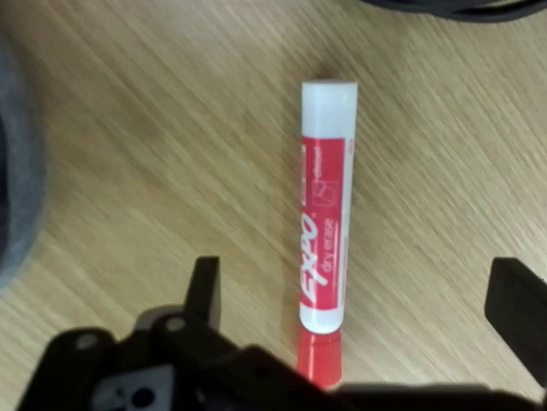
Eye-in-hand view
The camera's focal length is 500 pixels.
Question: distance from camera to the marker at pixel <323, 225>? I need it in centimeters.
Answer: 17 centimeters.

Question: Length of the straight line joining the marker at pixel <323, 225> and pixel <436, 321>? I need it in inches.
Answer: 3 inches.

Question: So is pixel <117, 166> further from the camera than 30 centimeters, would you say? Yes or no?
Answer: No.

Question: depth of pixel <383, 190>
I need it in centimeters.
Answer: 19 centimeters.

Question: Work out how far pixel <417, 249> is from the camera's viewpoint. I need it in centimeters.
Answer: 20 centimeters.

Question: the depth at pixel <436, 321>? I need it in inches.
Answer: 8 inches.

